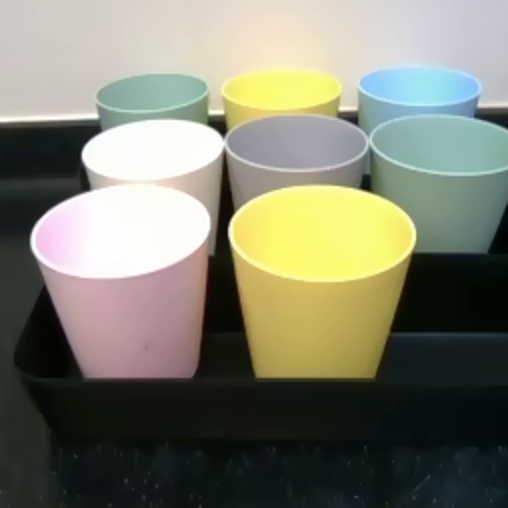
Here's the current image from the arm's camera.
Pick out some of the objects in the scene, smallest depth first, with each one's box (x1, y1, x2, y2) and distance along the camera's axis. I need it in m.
1. pink cup: [32, 184, 212, 378], 0.293 m
2. yellow cup: [228, 186, 416, 378], 0.294 m
3. white cup: [82, 120, 224, 254], 0.354 m
4. gray cup: [226, 114, 368, 210], 0.362 m
5. blue cup: [358, 66, 482, 134], 0.416 m
6. yellow cup: [222, 70, 342, 130], 0.417 m
7. green cup: [96, 74, 210, 130], 0.426 m

